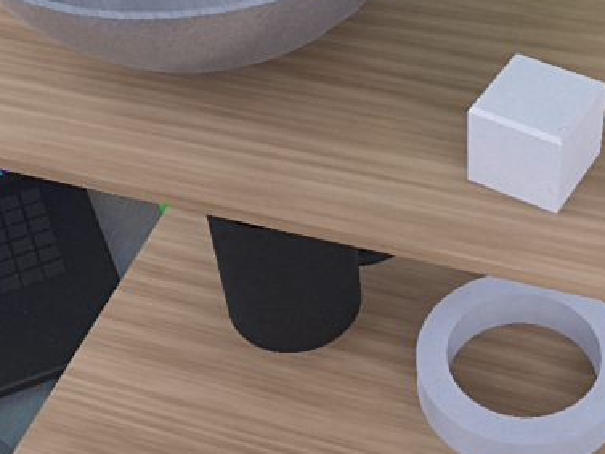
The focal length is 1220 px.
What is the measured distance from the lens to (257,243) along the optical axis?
57.6cm

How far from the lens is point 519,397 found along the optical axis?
0.603 m

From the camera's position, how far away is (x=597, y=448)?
1.892 feet

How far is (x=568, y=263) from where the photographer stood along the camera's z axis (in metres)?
0.326

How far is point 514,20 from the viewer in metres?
0.400

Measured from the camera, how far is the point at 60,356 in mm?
971

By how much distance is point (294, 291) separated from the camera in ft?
1.971
